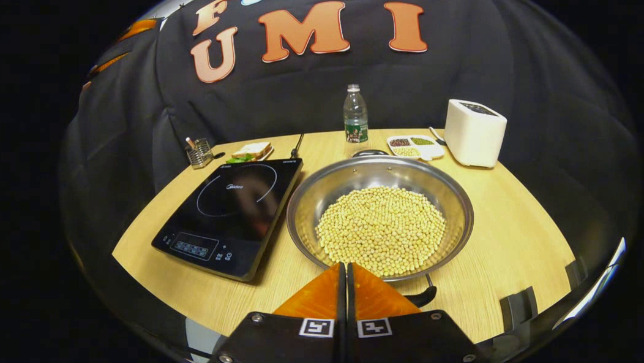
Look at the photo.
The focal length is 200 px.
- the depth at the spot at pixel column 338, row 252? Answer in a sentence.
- The spot at pixel column 338, row 252 is at a depth of 0.247 meters.
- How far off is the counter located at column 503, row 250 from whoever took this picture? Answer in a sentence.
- The camera sees the counter located at column 503, row 250 at a depth of 0.183 meters.
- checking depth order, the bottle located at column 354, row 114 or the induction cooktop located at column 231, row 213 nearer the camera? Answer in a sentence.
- In this photo, of the bottle located at column 354, row 114 and the induction cooktop located at column 231, row 213, the one closer to the camera is the induction cooktop.
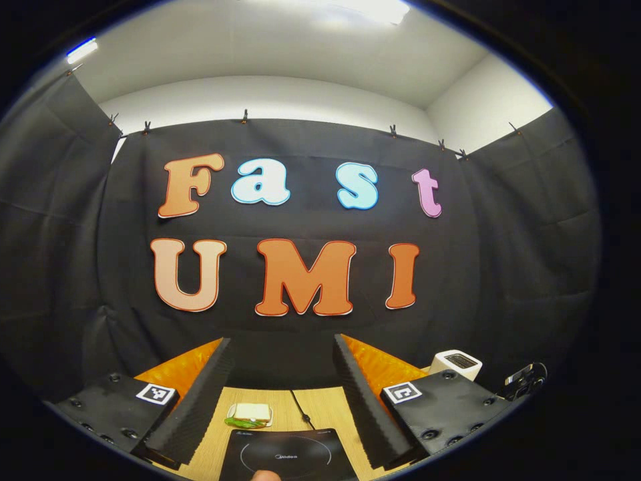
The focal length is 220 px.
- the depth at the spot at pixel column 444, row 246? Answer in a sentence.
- The spot at pixel column 444, row 246 is at a depth of 0.917 meters.
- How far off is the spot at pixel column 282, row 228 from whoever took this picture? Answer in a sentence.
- The camera sees the spot at pixel column 282, row 228 at a depth of 0.755 meters.
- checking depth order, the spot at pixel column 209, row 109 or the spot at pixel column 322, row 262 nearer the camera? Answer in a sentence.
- In this photo, of the spot at pixel column 209, row 109 and the spot at pixel column 322, row 262, the one closer to the camera is the spot at pixel column 322, row 262.
